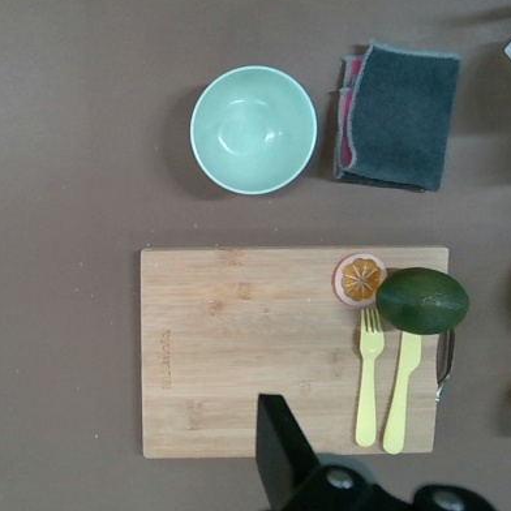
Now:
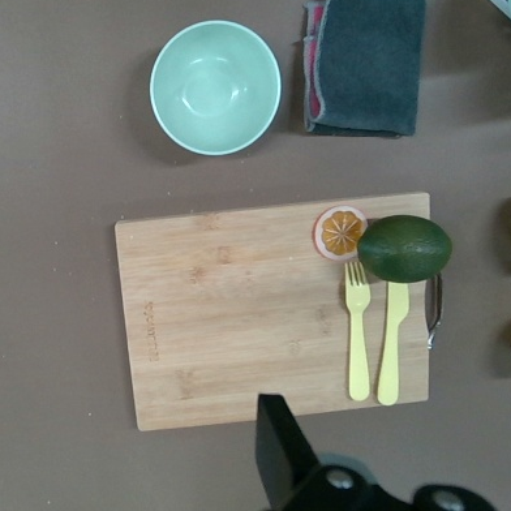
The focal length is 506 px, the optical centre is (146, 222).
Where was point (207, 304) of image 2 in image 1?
[224, 337]
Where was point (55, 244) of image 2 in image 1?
[80, 265]
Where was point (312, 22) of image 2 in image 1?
[349, 75]
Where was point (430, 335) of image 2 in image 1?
[439, 388]
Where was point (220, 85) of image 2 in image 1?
[256, 126]
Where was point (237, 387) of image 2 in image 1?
[245, 423]
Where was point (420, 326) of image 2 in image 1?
[430, 378]
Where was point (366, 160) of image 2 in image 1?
[390, 211]
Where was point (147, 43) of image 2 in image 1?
[189, 80]
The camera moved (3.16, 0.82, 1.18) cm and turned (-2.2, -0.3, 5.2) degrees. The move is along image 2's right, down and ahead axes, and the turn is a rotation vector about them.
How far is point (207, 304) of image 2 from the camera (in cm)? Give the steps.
Same point in image 1: (224, 337)
Lens distortion: small
With the camera's turn undone = (224, 337) rotated by (2.2, 0.3, -5.2) degrees = (235, 309)
Parallax in x = 235 − 207 = 28 px
Pixels from centre = 235 − 146 = 89 px
Depth = (focal length × move right − pixels from centre × move ahead) ÷ parallax = (506 × 3.16 − 89 × 1.18) ÷ 28 = (1598.96 − 105.02) ÷ 28 = 1493.94 ÷ 28 = 53.4 cm
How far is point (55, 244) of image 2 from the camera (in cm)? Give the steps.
Same point in image 1: (80, 265)
Lens distortion: small
With the camera's turn undone = (80, 265) rotated by (2.2, 0.3, -5.2) degrees = (86, 251)
Parallax in x = 86 − 55 = 31 px
Pixels from centre = 86 − 146 = -60 px
Depth = (focal length × move right − pixels from centre × move ahead) ÷ parallax = (506 × 3.16 − (-60) × 1.18) ÷ 31 = (1598.96 − (-70.8)) ÷ 31 = 1669.76 ÷ 31 = 53.9 cm
